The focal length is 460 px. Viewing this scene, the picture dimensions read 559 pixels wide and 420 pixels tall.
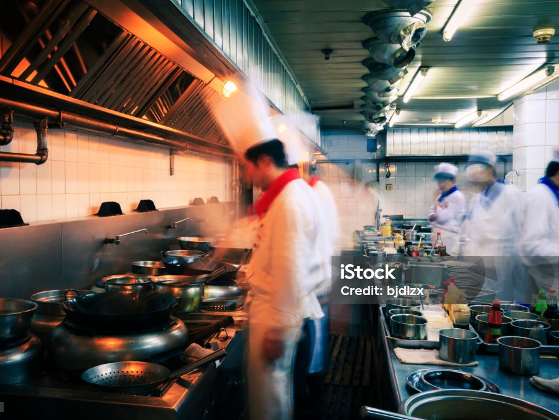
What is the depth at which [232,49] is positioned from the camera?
2817mm

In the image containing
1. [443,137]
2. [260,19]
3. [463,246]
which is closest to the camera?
[260,19]

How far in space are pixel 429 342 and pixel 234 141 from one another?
392cm

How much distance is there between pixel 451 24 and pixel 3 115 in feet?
11.1

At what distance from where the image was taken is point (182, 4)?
75.9 inches

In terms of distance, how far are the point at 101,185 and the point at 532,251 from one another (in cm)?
356

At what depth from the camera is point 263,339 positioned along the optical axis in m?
2.24

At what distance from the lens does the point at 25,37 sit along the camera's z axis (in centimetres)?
203

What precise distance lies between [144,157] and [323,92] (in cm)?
360

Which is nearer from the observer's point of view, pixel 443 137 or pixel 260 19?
pixel 260 19

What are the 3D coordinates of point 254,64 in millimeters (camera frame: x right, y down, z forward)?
(-187, -1095, 3471)

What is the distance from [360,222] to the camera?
11.8m

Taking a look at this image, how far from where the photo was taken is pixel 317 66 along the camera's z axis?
5.36 meters

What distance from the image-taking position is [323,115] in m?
8.82

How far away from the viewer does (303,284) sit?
2.15 metres

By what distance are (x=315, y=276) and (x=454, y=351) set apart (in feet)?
2.47

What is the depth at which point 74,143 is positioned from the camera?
294 centimetres

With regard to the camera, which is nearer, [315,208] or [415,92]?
[315,208]

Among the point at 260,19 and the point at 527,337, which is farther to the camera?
the point at 260,19

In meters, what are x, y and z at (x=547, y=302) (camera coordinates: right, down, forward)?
(1.50, 0.52, 2.61)

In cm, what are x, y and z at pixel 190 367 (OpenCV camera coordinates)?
(-35, 61, 178)

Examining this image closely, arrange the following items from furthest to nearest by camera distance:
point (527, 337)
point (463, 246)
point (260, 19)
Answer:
point (463, 246), point (260, 19), point (527, 337)

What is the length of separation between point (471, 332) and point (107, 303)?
1673mm
